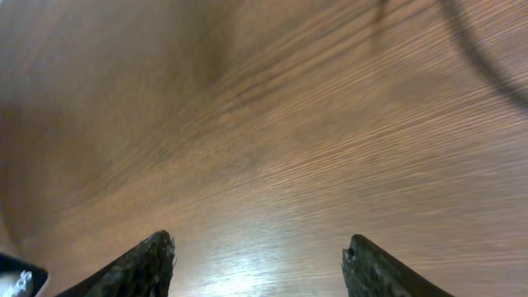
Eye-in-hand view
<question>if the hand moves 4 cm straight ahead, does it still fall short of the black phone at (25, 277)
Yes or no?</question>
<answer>Yes</answer>
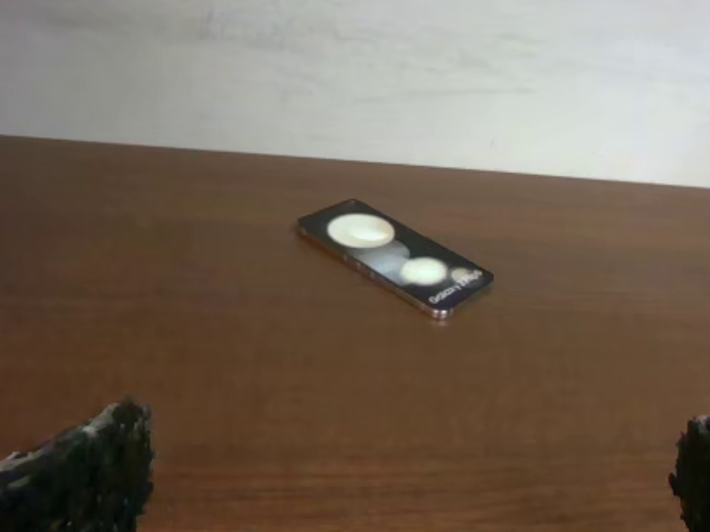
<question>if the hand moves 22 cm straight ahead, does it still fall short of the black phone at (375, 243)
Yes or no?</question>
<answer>Yes</answer>
